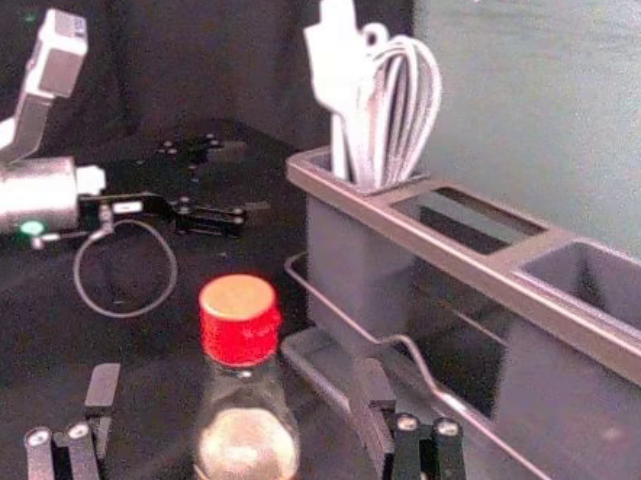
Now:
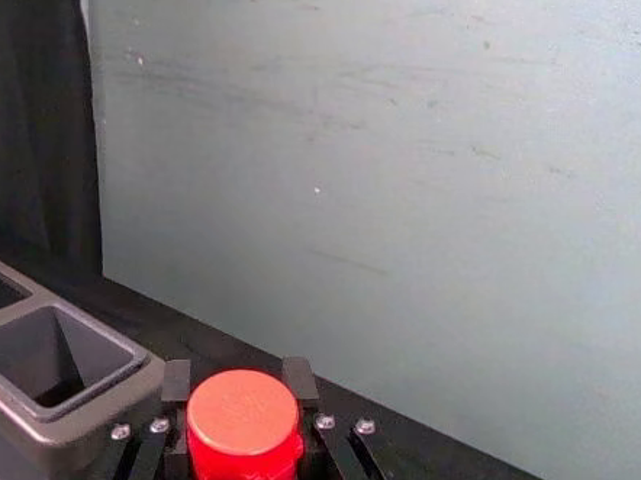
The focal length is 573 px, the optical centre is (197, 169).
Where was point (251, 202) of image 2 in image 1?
[611, 156]
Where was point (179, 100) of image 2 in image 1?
[523, 41]
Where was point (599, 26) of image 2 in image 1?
out of view
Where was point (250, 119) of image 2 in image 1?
[624, 61]
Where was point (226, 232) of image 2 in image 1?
[570, 189]
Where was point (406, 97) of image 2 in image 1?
out of view
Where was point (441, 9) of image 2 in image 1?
out of view
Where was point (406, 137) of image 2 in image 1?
out of view
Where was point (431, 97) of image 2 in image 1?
out of view
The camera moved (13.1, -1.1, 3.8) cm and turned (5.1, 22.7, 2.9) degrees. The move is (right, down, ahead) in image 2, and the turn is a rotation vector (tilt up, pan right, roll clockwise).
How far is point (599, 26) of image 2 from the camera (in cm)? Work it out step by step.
Same point in image 1: out of view, so can't triangulate
Depth by eye: about 53.7 cm
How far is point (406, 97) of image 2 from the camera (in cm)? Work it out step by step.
Same point in image 1: out of view, so can't triangulate
Depth by eye: about 66.5 cm
